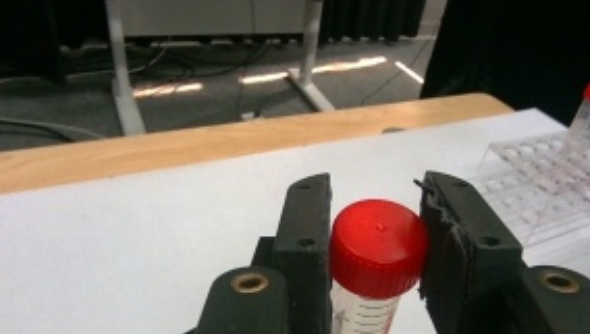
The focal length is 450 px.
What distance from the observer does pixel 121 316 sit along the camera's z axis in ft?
1.016

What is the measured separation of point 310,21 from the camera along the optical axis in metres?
1.870

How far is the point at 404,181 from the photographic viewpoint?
477 mm

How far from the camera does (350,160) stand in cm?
49.7

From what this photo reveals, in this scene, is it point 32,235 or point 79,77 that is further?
point 79,77

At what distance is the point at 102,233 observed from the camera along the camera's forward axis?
0.371 metres

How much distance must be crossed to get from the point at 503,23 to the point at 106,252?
4.546 ft

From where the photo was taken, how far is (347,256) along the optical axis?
8.6 centimetres

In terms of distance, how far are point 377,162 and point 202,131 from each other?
210 mm

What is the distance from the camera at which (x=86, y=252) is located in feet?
1.161

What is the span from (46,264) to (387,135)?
1.246 feet

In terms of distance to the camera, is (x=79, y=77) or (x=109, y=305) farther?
(x=79, y=77)

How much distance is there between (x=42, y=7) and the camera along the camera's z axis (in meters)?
1.458

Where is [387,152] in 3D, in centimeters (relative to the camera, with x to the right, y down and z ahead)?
(10.8, -1.6, 52.0)

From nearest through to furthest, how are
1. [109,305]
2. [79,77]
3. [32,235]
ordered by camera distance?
[109,305], [32,235], [79,77]

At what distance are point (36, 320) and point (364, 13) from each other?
2.488m

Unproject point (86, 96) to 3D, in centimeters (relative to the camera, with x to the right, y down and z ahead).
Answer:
(-78.4, -26.3, 179.9)

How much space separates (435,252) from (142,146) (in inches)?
18.42

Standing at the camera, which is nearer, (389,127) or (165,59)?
(389,127)

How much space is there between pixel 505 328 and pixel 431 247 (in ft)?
0.071

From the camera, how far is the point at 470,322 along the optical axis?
0.241 ft

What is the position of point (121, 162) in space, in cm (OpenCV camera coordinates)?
(-17.7, -0.3, 48.2)

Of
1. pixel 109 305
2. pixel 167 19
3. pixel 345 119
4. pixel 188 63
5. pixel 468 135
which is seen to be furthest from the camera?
pixel 188 63
